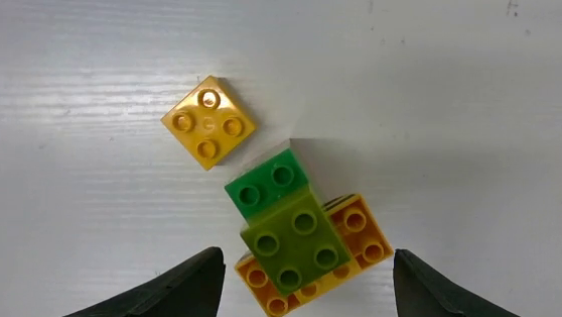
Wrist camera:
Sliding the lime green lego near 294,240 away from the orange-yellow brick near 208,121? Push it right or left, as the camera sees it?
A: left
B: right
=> B
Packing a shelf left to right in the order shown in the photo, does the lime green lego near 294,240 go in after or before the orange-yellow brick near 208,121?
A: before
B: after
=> B
